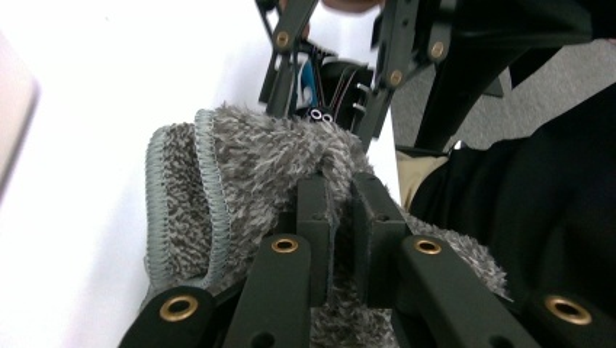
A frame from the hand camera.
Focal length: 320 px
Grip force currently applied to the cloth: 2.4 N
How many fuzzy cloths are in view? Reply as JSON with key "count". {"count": 1}
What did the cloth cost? Can't tell from the photo.
Please tell me the depth of the point at [182, 158] as seen from the camera. Use centimeters. I'd estimate 9.0 centimeters.
What distance is the point at [276, 63] from the camera at in centimeters? Estimated at 16.0 centimeters.
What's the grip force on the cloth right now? 2.4 N
I want to know how far the fuzzy cloth seen at [240, 167] is from the camera. Use centimeters. Roughly 8.7 centimeters from the viewpoint.
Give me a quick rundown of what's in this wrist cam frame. A black gripper in the foreground has its jaws on a fuzzy grey cloth with stitched edges, over a white surface. Another black gripper or arm with brass-coloured fittings and some wiring is at the top. On the right there's dark fabric and a grey floor.
